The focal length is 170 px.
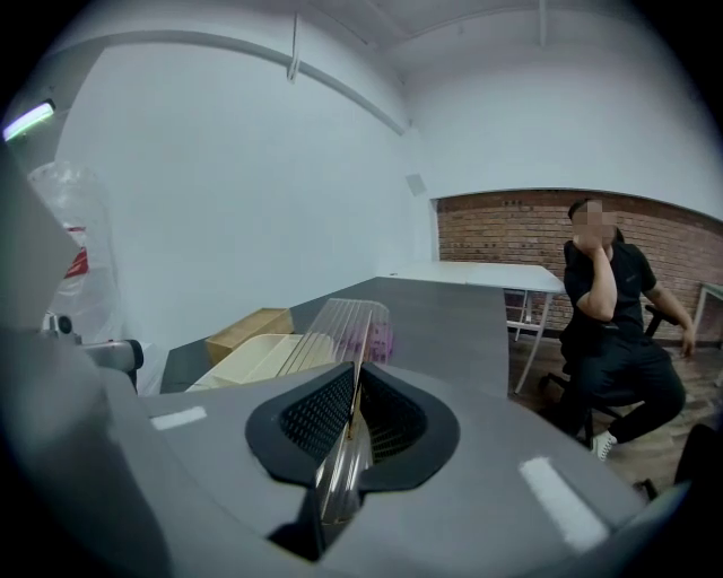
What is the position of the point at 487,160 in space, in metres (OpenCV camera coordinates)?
(1.129, -1.117, 1.127)

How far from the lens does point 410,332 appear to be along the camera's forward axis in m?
0.465

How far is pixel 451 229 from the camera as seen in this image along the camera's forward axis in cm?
166.1

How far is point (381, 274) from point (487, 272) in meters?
0.772

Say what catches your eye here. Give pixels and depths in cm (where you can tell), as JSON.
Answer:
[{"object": "lid", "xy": [343, 329]}, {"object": "box", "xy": [253, 359], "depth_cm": 22.5}]

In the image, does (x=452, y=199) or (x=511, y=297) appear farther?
(x=452, y=199)

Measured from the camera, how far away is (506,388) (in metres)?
0.219

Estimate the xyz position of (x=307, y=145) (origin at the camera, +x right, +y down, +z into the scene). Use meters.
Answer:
(-0.280, -0.723, 0.715)

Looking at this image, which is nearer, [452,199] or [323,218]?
[323,218]

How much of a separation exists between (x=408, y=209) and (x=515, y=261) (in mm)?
1172

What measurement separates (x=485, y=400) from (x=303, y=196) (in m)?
0.949

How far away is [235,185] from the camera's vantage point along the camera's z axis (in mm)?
516

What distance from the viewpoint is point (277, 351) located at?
0.202 m

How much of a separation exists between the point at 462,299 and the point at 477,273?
1.758ft

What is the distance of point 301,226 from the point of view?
760 millimetres

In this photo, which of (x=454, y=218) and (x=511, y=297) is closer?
(x=511, y=297)

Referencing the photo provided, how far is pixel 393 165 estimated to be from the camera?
1319mm

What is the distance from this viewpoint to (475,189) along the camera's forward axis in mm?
1287
